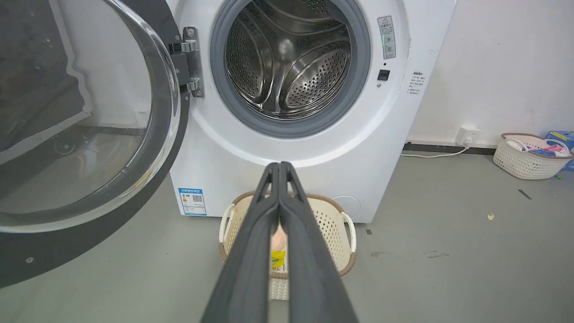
**Point (106,264) is it farther from camera than point (267,14)?**
no

**Point (425,63) is it farther from camera than point (407,277)?**
no

**Point (389,95) is it farther from camera than point (400,268)?**
no

